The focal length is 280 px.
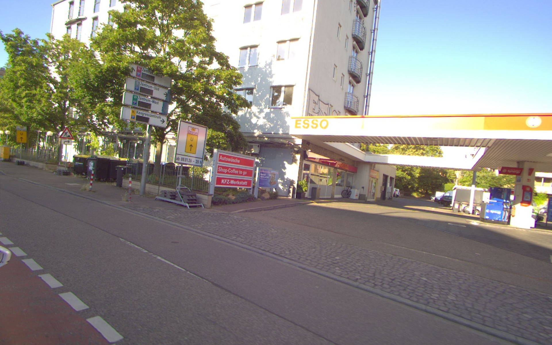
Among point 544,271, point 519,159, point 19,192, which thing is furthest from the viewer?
point 519,159

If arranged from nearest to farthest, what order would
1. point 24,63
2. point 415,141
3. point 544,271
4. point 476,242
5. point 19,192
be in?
point 544,271 → point 476,242 → point 19,192 → point 415,141 → point 24,63

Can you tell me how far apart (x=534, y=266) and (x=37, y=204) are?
13253 mm

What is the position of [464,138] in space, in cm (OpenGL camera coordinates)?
(742, 161, -1124)

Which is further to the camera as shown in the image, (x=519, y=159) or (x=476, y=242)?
(x=519, y=159)

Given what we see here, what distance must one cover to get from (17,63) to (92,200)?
1603 centimetres

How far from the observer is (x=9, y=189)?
1049cm

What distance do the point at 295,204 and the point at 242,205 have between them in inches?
133

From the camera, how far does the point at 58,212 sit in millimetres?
7311

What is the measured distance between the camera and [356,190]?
25.2 meters

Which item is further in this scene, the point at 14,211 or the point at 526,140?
the point at 526,140

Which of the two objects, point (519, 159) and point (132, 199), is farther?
point (519, 159)

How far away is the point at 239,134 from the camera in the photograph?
15332 mm

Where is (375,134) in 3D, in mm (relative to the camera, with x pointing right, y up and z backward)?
(4507, 2008, -12985)

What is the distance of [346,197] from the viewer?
79.0ft

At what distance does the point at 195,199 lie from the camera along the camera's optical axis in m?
10.6

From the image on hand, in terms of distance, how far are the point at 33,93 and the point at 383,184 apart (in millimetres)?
34599

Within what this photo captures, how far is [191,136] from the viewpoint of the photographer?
36.5ft

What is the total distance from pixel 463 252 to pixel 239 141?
1110cm

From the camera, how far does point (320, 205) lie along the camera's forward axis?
601 inches

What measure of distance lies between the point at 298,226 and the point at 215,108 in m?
10.6

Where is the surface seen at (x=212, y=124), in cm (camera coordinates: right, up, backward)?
(-314, 262, -1383)

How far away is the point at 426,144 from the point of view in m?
14.0
